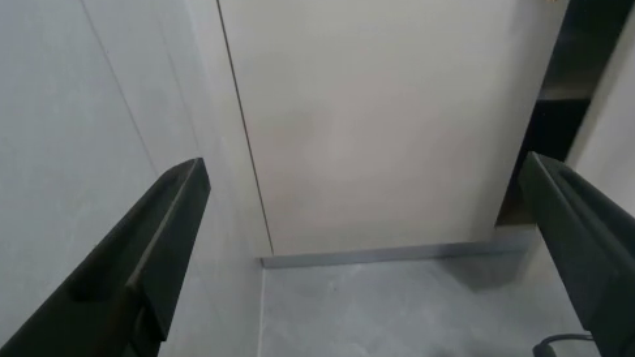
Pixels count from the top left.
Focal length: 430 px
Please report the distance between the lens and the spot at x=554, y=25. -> about 46.3 cm
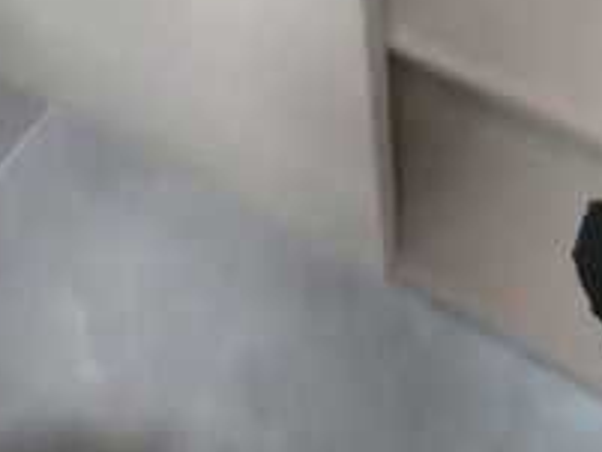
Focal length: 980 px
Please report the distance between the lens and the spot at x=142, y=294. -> about 89.3 cm
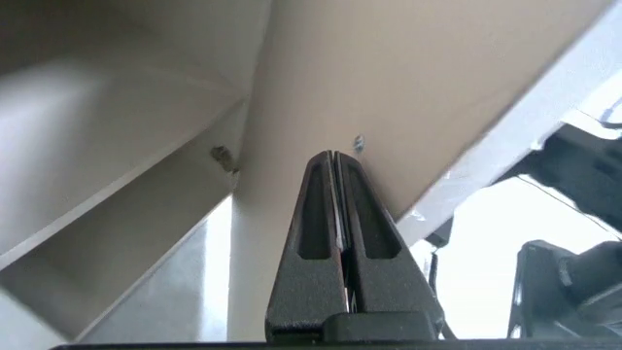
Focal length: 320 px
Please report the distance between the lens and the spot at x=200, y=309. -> about 65.1 cm
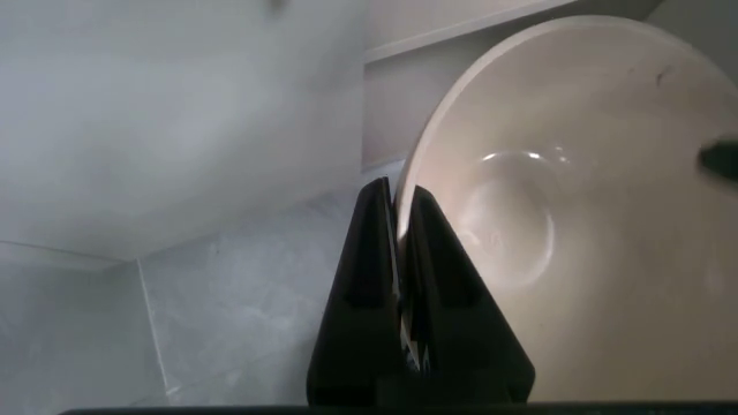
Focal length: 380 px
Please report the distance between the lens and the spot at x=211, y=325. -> about 64.8 cm
